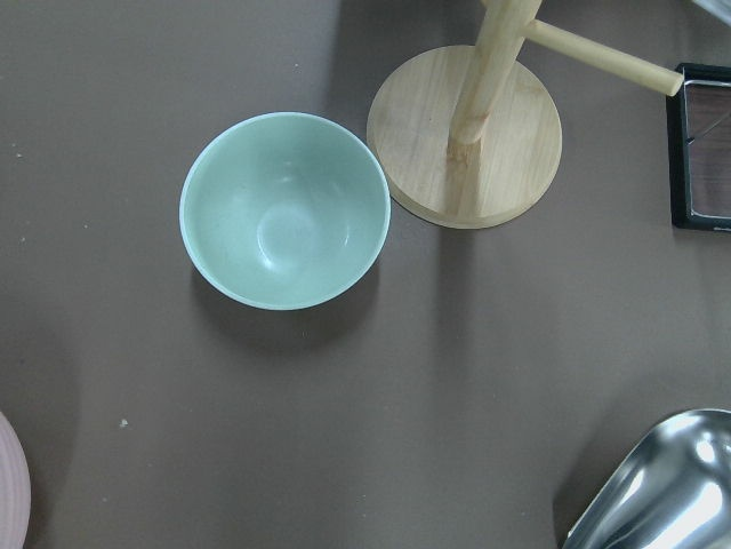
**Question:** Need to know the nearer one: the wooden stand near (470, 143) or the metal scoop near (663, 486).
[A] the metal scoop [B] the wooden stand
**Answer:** [A] the metal scoop

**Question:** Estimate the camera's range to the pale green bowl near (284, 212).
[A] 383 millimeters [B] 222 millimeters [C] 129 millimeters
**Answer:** [A] 383 millimeters

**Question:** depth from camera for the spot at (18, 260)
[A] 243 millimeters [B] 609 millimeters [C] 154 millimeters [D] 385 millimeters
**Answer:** [D] 385 millimeters

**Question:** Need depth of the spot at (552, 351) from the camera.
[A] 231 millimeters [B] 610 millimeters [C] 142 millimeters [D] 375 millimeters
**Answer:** [D] 375 millimeters

